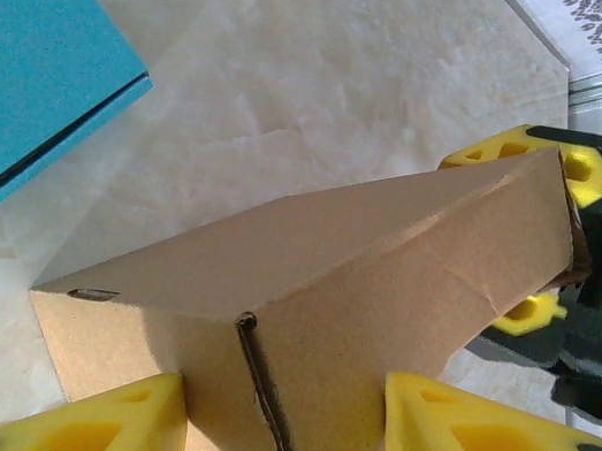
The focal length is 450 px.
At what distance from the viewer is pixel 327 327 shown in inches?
3.29

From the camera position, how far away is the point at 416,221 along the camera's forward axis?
0.109 meters

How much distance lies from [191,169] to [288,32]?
0.387 feet

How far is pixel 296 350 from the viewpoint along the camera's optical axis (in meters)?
0.078

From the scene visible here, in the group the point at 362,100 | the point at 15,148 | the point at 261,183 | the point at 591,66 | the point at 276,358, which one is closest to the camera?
the point at 276,358

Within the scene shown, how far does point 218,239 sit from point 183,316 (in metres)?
0.084

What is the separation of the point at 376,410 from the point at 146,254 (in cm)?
12.0

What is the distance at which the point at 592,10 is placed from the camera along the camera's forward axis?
548mm

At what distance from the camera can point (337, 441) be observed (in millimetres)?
82

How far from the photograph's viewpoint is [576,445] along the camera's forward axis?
0.065 metres

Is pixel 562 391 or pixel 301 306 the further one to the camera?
pixel 562 391

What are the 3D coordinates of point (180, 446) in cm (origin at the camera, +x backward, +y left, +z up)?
(-8.6, 2.4, -4.3)

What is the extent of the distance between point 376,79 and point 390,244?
0.273 m

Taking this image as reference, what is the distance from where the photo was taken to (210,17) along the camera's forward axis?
9.78 inches

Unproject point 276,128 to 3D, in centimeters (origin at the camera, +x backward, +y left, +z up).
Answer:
(-27.6, 1.5, 5.9)

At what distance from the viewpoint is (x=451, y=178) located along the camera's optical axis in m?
0.149

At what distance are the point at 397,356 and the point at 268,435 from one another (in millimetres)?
35

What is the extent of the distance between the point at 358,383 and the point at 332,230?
0.047 m

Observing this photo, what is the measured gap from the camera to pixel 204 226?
0.235 m

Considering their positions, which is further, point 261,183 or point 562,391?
point 261,183

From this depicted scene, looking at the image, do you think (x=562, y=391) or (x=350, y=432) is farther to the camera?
(x=562, y=391)

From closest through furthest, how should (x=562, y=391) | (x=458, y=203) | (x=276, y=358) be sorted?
(x=276, y=358), (x=458, y=203), (x=562, y=391)

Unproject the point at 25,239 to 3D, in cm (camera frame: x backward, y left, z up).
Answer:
(-18.0, 11.3, -0.6)
